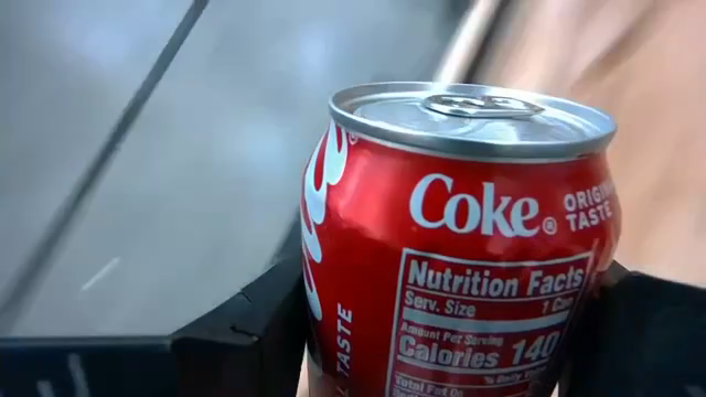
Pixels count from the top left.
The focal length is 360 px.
The photo places the red Coke can at (x=463, y=254) at a depth of 59 mm.
By my estimate, the spot at (x=345, y=291) is 70 mm from the camera.
Relative to the camera, the spot at (x=124, y=145) sits at a depth of 1356 mm.
From the lens, the spot at (x=63, y=175) is about 1286 mm away.
